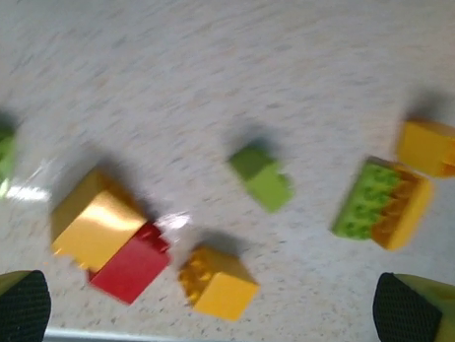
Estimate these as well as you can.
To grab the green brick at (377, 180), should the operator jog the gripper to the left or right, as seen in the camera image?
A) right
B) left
A
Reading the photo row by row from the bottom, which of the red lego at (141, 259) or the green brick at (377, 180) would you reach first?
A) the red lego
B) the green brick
A
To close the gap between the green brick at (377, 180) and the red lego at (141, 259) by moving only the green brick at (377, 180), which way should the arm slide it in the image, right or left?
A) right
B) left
B
